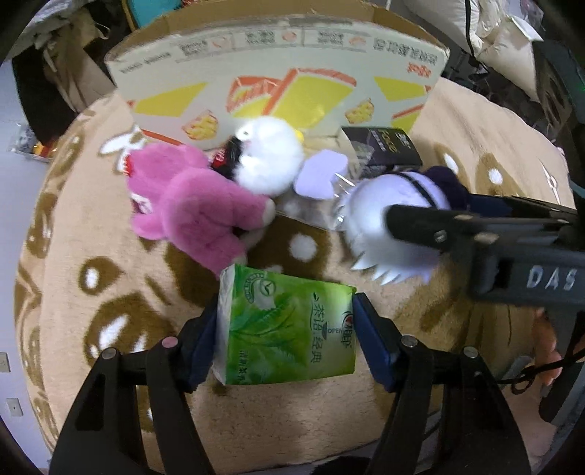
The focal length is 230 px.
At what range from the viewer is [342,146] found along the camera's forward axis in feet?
0.568

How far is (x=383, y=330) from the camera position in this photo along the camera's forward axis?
3.20 inches

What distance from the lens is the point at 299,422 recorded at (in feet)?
0.391

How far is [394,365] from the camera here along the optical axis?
6.4 centimetres

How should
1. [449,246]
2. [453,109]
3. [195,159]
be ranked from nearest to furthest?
[449,246] < [195,159] < [453,109]

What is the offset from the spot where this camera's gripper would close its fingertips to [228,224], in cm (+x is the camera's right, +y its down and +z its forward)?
(-3.7, -4.3, 0.6)

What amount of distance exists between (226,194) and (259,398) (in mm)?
138

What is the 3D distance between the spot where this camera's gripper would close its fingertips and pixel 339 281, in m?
0.040

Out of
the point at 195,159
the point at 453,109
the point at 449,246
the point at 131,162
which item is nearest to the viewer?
the point at 449,246

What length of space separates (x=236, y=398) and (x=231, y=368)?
7.7 centimetres

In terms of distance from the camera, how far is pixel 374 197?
4.81 inches

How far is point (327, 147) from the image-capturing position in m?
0.182

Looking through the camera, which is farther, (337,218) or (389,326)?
(337,218)

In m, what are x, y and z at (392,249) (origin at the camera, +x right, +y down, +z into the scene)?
(0.058, 0.006, 0.117)

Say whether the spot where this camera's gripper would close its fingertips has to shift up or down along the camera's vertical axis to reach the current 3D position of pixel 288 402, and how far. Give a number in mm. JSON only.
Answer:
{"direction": "down", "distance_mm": 78}

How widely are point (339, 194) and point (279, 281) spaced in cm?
7.6

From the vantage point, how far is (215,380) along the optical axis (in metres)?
0.128

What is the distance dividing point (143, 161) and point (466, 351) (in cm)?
20.0

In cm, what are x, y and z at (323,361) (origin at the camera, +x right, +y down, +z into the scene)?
(1.6, 5.9, 9.5)

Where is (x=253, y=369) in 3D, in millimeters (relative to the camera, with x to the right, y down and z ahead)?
(-15, 54, 80)

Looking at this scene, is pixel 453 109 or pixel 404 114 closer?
pixel 404 114

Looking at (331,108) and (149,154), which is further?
(331,108)

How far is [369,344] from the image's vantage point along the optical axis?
0.276 feet

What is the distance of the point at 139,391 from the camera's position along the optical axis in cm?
11.6

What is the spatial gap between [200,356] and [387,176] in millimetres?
135

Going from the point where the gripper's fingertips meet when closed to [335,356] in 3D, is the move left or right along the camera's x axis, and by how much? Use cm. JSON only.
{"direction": "right", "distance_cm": 2.3}

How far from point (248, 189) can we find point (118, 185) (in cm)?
14.1
